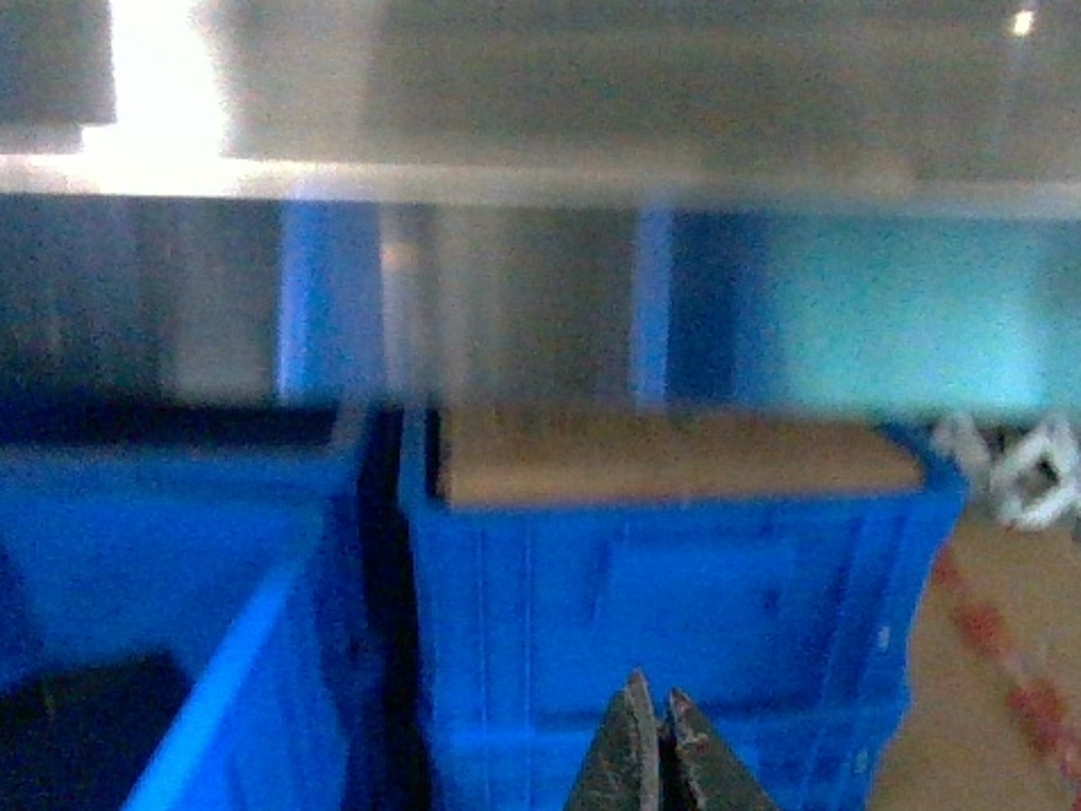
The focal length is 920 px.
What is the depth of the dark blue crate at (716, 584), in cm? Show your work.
True size ≈ 30.5 cm
Edge pixels: (417, 571), (918, 593)
Apparent size = √((918 − 417)² + (593 − 571)²) = 501 px
Depth = focal length × true size ÷ apparent size = 920 × 30.5 ÷ 501 = 56.0 cm
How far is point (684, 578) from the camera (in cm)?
51.3
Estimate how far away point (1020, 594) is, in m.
0.956
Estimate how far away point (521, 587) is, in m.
0.523
